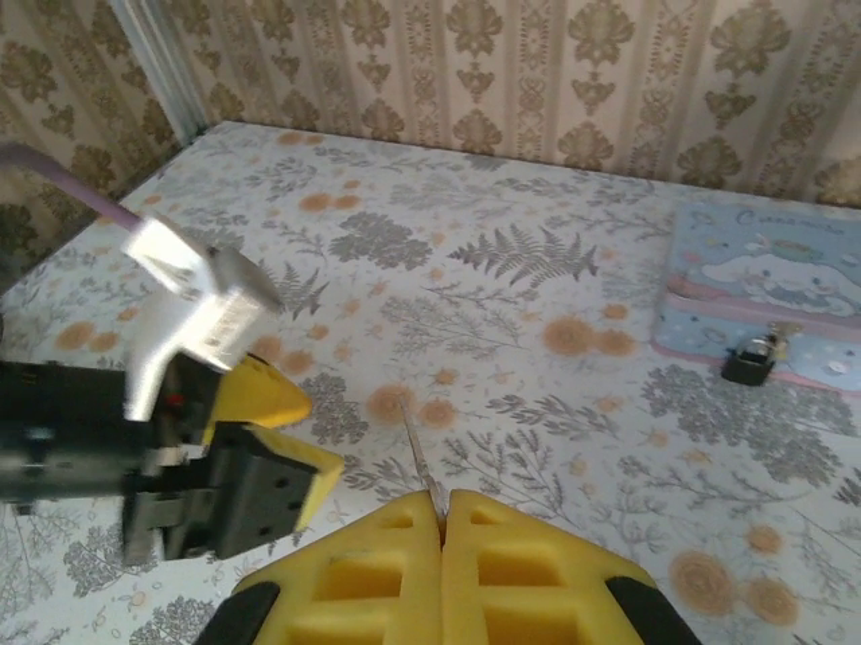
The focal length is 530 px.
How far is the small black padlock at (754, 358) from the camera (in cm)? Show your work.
Actual size ≈ 3.1 cm
Edges: (735, 349), (771, 367)
Size in pixels = sqrt((771 - 735)^2 + (367 - 349)^2) = 40 px
Depth = focal length * actual size / size in pixels = 530 * 3.1 / 40 = 41.1 cm
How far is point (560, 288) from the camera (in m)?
0.526
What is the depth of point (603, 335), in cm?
48.2
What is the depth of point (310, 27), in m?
0.681
